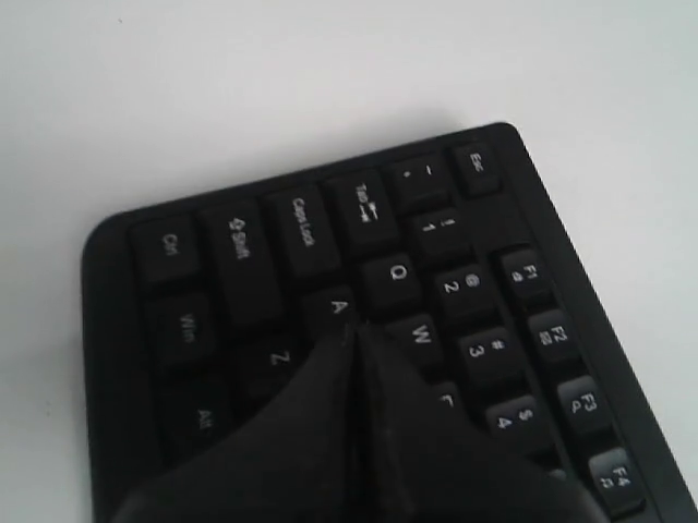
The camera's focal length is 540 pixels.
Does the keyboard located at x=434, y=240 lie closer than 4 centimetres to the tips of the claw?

no

